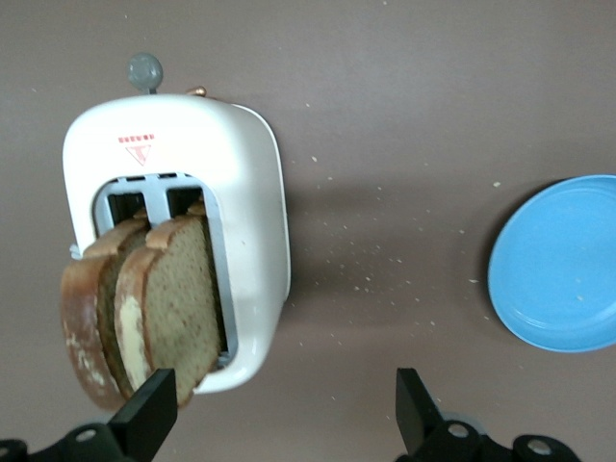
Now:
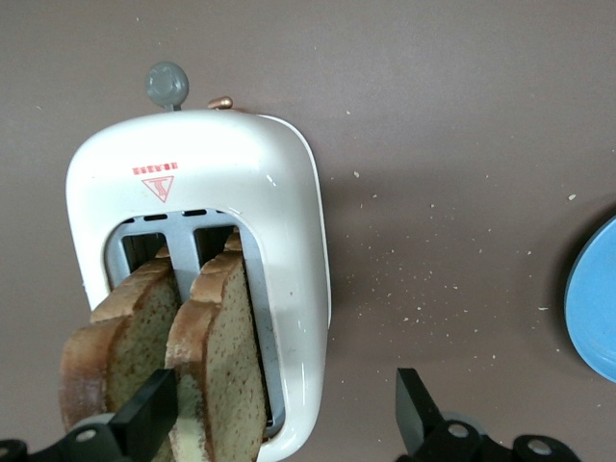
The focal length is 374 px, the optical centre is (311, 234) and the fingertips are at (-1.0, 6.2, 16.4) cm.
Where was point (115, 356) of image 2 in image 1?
[103, 281]
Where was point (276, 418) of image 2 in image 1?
[227, 356]
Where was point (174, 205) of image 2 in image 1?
[151, 169]
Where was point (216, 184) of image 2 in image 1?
[184, 152]
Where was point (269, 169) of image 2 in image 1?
[227, 143]
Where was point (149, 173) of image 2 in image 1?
[131, 142]
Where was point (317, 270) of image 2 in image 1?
[270, 230]
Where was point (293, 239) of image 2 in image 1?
[246, 199]
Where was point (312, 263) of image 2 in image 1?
[264, 221]
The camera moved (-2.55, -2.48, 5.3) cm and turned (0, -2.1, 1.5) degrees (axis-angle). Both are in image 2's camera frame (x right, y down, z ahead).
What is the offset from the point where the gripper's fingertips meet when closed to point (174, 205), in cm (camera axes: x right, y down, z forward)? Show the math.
Same point in image 1: (151, 169)
Lens distortion: small
With the camera's turn undone = (151, 169) rotated by (0, 2.1, -1.5) degrees = (165, 174)
Parallax in y = 174 - 205 = -31 px
Pixels from centre = 174 - 234 = -60 px
Depth = (focal length × move down - pixels from centre × move ahead) / parallax = (374 × (-2.48) - (-60) × 5.3) / (-31) = (-927.52 - (-318)) / (-31) = -609.52 / (-31) = 19.7 cm
Right of the camera = (x - centre x) × depth / focal length = (174 - 311) × 19.7 / 374 = -7.2 cm
Down from the camera = (y - centre y) × depth / focal length = (205 - 234) × 19.7 / 374 = -1.5 cm
From the fingertips = (right, down, depth) - fingertips = (-7.2, -1.5, 19.7) - (-1.0, 6.2, 16.4) = (-6.2, -7.7, 3.3) cm
Between the fingers? no
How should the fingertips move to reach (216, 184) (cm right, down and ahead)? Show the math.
Same point in image 1: (184, 152)
Lens distortion: small
With the camera's turn undone = (184, 152) rotated by (0, 2.1, -1.5) degrees = (197, 156)
Parallax in y = 156 - 184 = -28 px
Pixels from centre = 156 - 234 = -78 px
Depth = (focal length × move down - pixels from centre × move ahead) / parallax = (374 × (-2.48) - (-78) × 5.3) / (-28) = (-927.52 - (-413.4)) / (-28) = -514.12 / (-28) = 18.4 cm
Right of the camera = (x - centre x) × depth / focal length = (216 - 311) × 18.4 / 374 = -4.7 cm
Down from the camera = (y - centre y) × depth / focal length = (184 - 234) × 18.4 / 374 = -2.5 cm
From the fingertips = (right, down, depth) - fingertips = (-4.7, -2.5, 18.4) - (-1.0, 6.2, 16.4) = (-3.7, -8.7, 2.0) cm
Between the fingers? no
